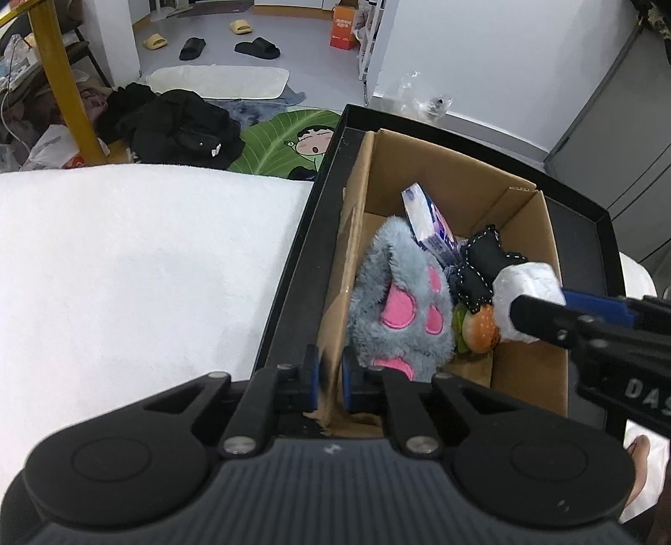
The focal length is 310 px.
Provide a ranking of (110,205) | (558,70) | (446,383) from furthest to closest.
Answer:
(558,70)
(110,205)
(446,383)

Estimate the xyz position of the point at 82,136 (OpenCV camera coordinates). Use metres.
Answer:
(-0.745, -0.434, 0.631)

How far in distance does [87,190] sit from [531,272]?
420 millimetres

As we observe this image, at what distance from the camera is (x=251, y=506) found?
41mm

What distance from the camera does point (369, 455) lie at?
0.186ft

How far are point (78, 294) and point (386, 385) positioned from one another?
11.34 inches

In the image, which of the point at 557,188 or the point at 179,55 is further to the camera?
the point at 179,55

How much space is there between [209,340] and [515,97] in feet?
4.527

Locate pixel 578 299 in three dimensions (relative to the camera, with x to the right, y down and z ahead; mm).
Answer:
(141, 11, 136)

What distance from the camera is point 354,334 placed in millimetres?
195

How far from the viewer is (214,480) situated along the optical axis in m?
0.047

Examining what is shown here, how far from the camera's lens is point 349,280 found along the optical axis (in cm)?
15.9

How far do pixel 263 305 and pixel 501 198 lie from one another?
22.2 cm

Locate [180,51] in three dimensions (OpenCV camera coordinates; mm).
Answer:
(-844, -1286, 1238)

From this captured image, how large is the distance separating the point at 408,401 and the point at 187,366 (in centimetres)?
19.5

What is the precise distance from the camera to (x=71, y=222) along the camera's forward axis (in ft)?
0.817

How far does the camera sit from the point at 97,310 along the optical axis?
8.71 inches

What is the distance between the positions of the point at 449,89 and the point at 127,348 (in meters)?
1.290

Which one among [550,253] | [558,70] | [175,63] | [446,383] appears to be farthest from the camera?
[175,63]

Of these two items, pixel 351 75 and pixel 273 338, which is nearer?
pixel 273 338

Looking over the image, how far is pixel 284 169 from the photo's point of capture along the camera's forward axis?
0.919m

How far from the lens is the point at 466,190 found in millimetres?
240

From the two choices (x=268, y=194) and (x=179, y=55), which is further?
(x=179, y=55)
